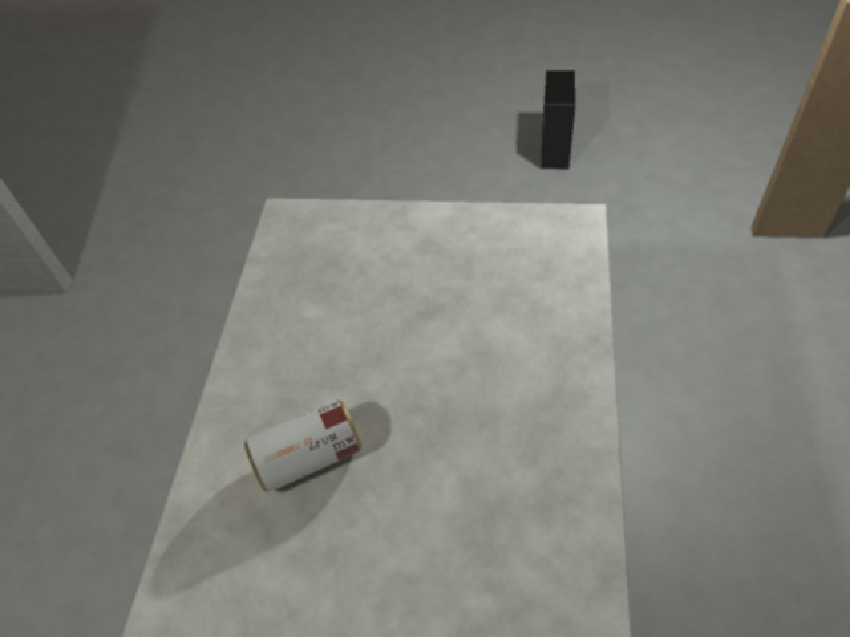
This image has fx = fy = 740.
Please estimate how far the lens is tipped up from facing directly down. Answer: 37 degrees
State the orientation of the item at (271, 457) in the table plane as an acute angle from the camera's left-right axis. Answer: 25 degrees
